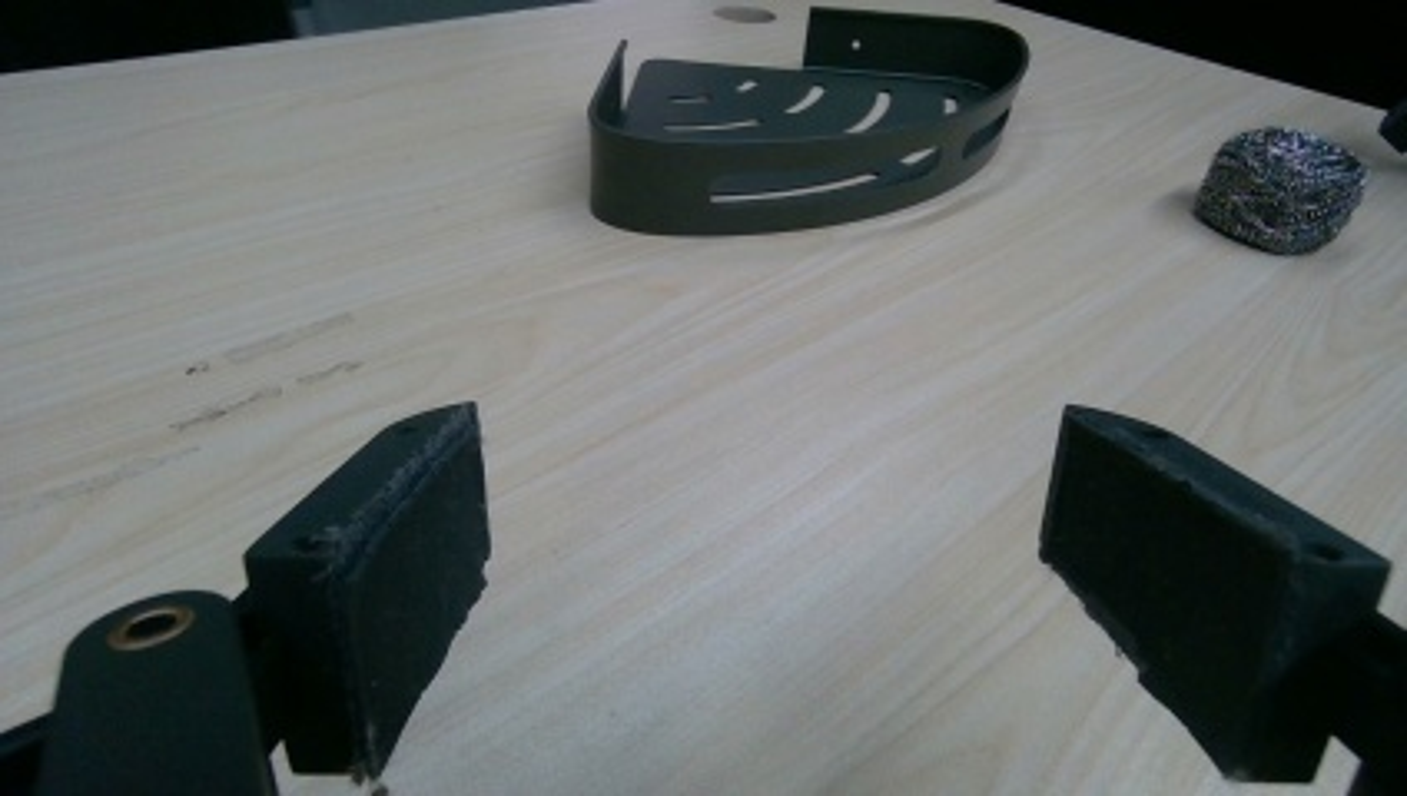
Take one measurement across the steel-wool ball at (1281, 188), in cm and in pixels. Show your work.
True size ≈ 5.1 cm
Opposite edges: (1257, 246), (1305, 134)
Apparent size = sqrt((1305 - 1257)^2 + (246 - 134)^2) = 122 px
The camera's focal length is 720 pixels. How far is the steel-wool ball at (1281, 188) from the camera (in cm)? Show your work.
Distance = focal length * true size / apparent size = 720 * 5.1 / 122 = 30.1 cm
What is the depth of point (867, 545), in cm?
19.1
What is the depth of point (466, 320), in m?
0.252
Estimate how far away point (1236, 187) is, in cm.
32.3
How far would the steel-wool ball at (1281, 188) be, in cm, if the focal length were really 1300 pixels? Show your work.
Distance = focal length * true size / apparent size = 1300 * 5.1 / 122 = 54.3 cm
